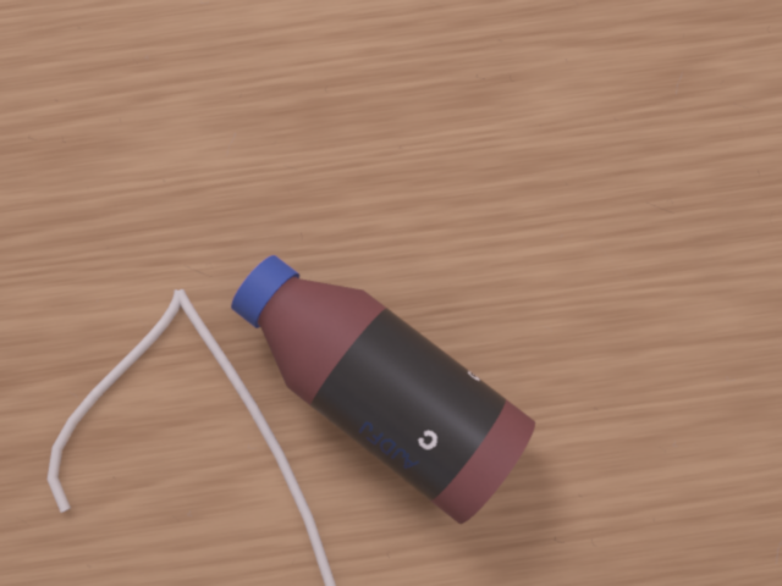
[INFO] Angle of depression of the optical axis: 81 degrees
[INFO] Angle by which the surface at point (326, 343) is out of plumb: 87 degrees
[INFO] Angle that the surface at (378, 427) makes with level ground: 36 degrees
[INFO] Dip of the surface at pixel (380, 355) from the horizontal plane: 17 degrees
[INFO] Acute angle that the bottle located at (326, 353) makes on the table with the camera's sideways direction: 38 degrees
